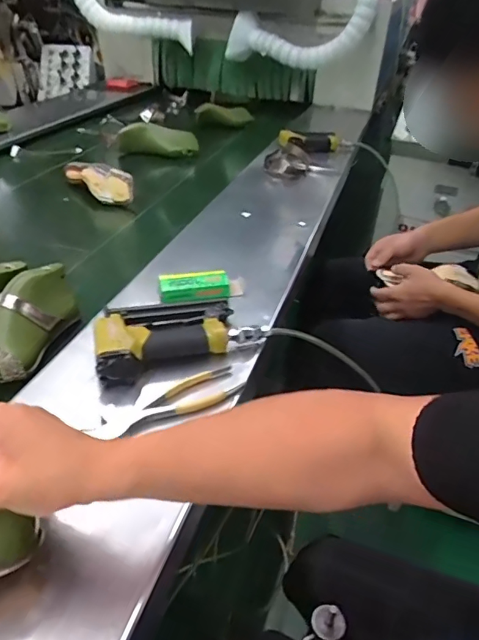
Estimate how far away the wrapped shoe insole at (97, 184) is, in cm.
116.6
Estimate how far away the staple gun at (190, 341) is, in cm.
67.1
